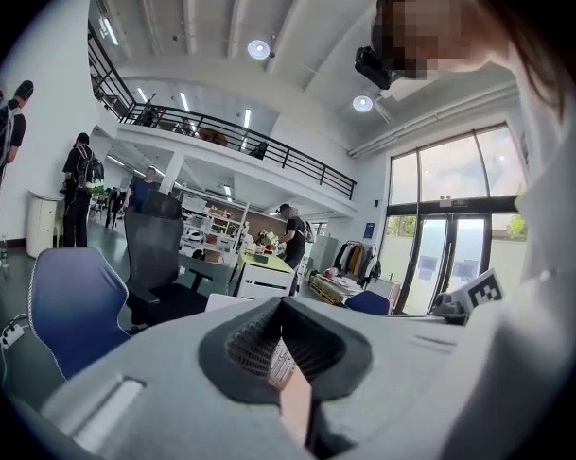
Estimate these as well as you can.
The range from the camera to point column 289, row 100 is 146.3 inches.
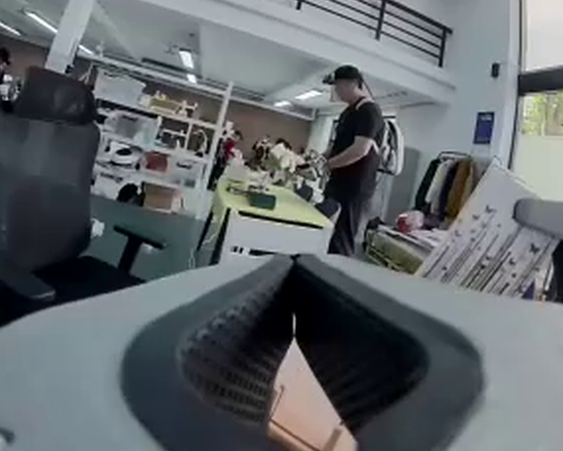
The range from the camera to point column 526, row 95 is 114.8 inches.
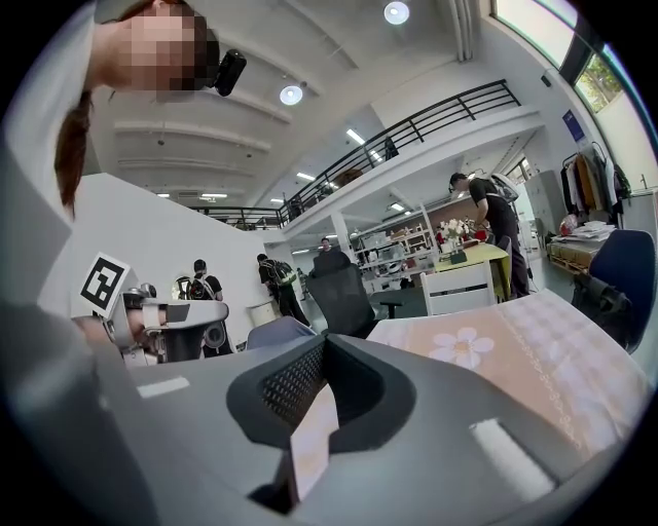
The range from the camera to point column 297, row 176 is 251.6 inches.
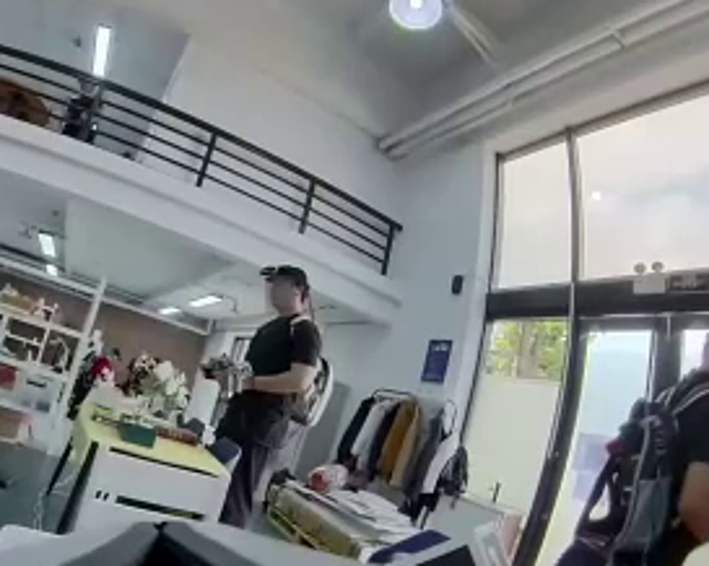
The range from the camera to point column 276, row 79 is 185.4 inches.
